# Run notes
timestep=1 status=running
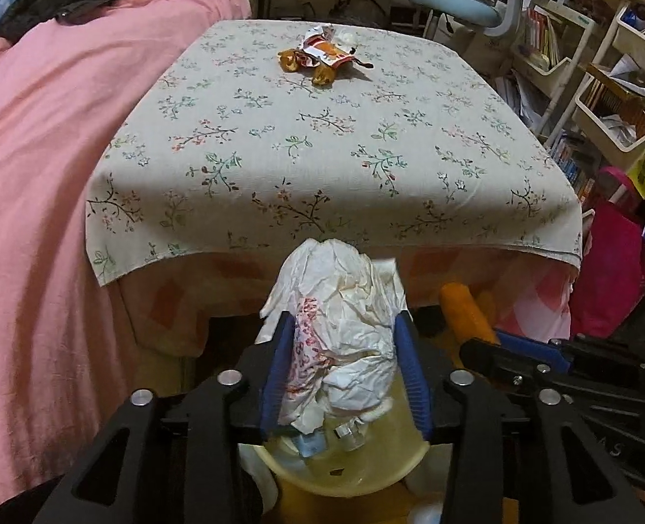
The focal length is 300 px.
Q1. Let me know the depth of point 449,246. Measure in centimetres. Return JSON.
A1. {"estimate_cm": 28.9}

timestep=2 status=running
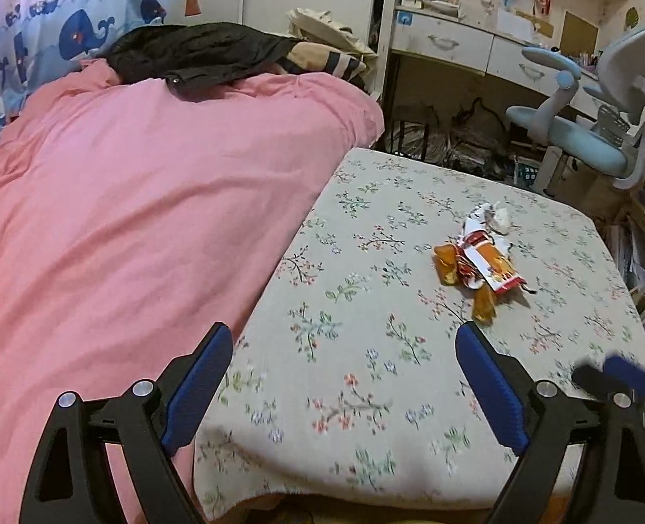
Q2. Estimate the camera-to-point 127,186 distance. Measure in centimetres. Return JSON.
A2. {"estimate_cm": 26.4}

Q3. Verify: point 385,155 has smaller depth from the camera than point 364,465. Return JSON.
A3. {"estimate": false}

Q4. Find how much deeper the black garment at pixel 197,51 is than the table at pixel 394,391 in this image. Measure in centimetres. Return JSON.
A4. {"estimate_cm": 44.1}

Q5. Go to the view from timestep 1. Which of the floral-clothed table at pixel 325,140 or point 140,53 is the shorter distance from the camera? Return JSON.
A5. {"estimate": "floral-clothed table at pixel 325,140"}

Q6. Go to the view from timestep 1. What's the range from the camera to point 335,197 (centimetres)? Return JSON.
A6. {"estimate_cm": 22.4}

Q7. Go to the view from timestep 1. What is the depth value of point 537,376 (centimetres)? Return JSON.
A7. {"estimate_cm": 10.2}

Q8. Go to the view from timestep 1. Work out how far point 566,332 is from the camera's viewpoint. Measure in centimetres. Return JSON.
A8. {"estimate_cm": 34.6}

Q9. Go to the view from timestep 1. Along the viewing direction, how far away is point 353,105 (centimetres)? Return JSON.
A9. {"estimate_cm": 28.6}

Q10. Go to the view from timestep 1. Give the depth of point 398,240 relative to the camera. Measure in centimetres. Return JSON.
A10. {"estimate_cm": 27.3}

